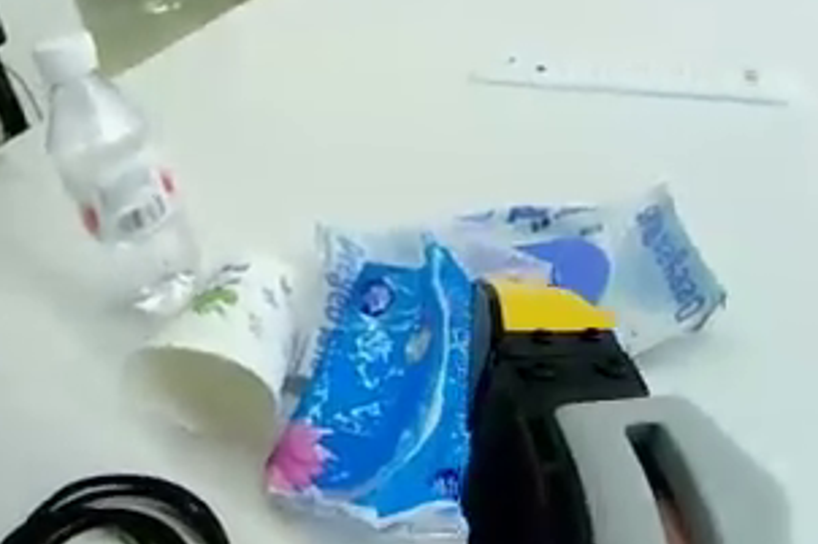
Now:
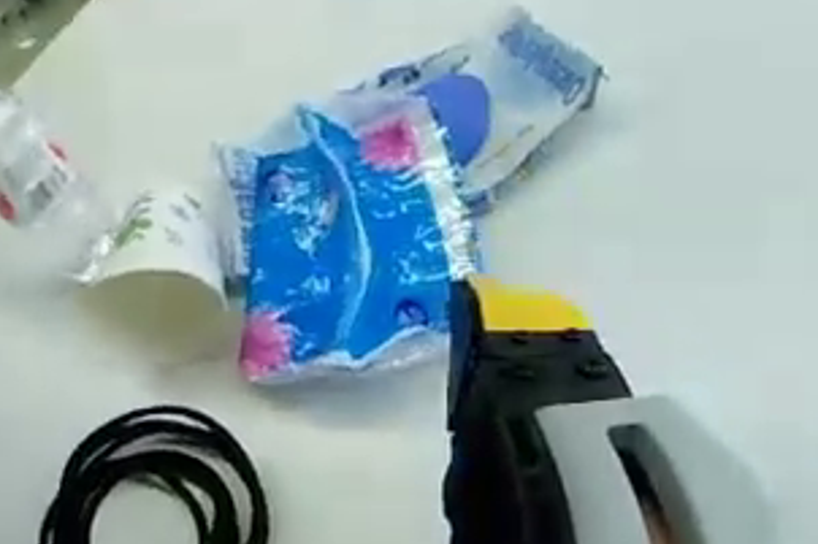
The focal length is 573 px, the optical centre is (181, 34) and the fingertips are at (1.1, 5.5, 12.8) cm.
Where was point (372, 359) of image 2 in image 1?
[394, 522]
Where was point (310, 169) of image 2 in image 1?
[414, 295]
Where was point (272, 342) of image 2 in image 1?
[305, 459]
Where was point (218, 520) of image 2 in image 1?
out of view
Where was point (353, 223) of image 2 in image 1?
[436, 374]
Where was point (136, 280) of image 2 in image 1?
[201, 359]
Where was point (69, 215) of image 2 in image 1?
[154, 246]
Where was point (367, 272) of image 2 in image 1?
[428, 430]
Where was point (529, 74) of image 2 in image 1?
[655, 272]
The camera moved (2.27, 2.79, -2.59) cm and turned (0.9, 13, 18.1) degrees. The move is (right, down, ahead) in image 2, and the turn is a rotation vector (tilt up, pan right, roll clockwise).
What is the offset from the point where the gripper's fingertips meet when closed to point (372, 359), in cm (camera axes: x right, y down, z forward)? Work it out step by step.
In image 1: (394, 522)
Lens distortion: too large to triangulate
Depth ≈ 17.8 cm
Right of the camera ≈ 7.1 cm
Down from the camera ≈ 12.0 cm
From the fingertips = (right, down, depth) − fingertips = (7.1, 12.0, 17.8) − (1.1, 5.5, 12.8) = (6.0, 6.5, 5.0) cm
Is that point where the fingertips would close? no
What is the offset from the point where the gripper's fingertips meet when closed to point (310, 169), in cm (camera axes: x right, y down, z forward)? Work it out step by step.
In image 1: (414, 295)
Lens distortion: too large to triangulate
Depth ≈ 29.0 cm
Right of the camera ≈ 6.8 cm
Down from the camera ≈ 7.1 cm
From the fingertips = (right, down, depth) − fingertips = (6.8, 7.1, 29.0) − (1.1, 5.5, 12.8) = (5.7, 1.6, 16.2) cm
Is that point where the fingertips would close? no
